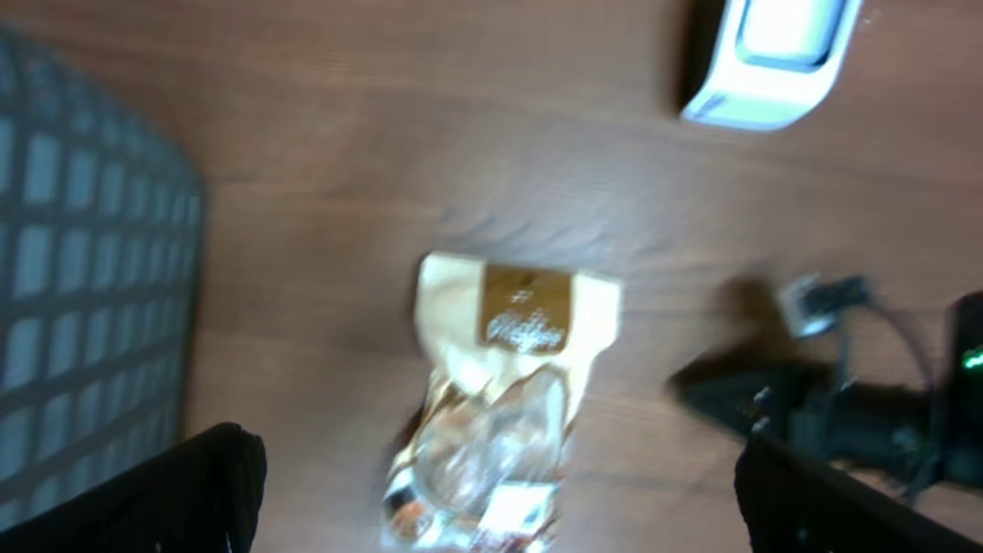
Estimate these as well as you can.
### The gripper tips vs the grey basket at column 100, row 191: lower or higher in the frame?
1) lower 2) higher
1) lower

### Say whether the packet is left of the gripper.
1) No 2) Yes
1) No

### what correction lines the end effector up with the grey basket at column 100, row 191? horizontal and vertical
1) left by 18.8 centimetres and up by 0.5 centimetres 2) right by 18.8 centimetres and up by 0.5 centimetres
1) left by 18.8 centimetres and up by 0.5 centimetres

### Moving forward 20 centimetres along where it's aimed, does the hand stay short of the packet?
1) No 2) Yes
2) Yes

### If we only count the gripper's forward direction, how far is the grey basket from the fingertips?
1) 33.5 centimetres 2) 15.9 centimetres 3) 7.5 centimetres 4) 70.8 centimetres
2) 15.9 centimetres

